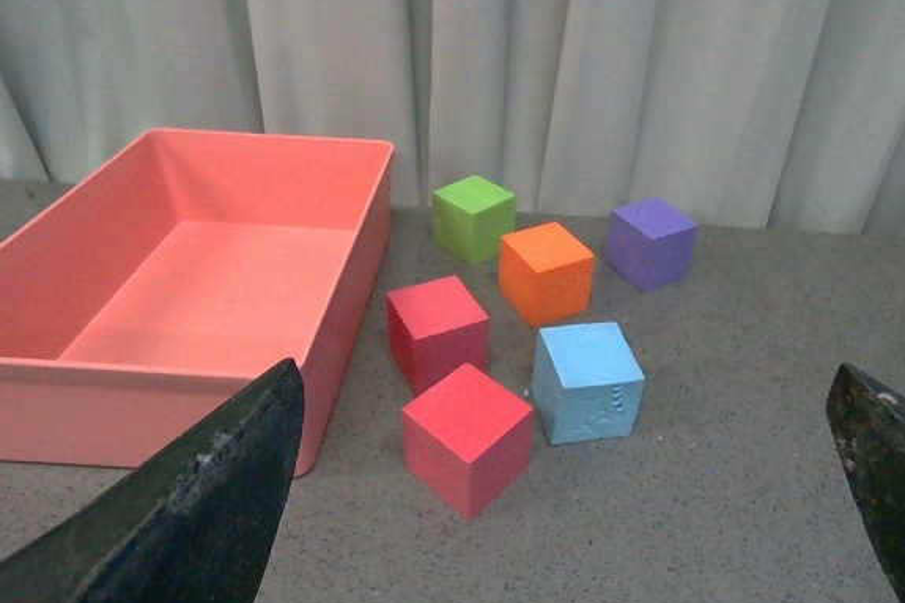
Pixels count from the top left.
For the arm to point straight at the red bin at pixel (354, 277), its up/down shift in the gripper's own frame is 17.8 cm down.
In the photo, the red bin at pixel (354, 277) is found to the left of the gripper.
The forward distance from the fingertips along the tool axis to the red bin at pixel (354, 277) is 33.8 cm.
